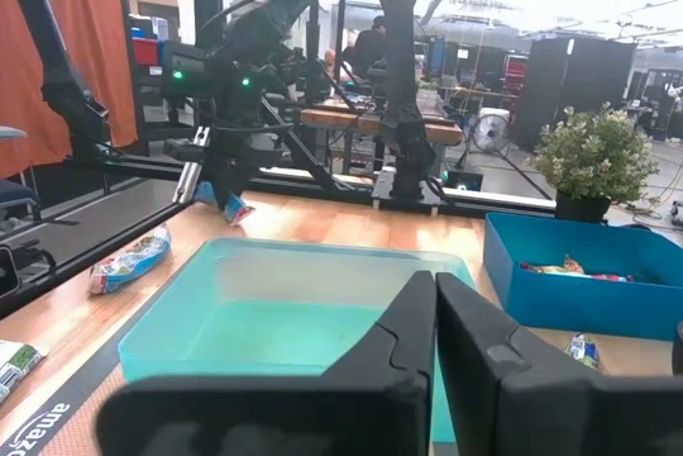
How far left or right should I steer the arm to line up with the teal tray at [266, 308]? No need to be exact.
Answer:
15 centimetres left
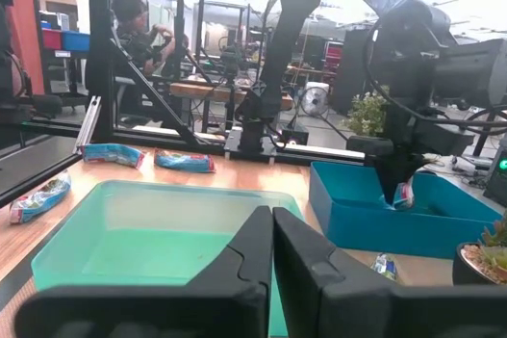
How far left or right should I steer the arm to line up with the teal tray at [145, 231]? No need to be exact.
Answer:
15 centimetres left
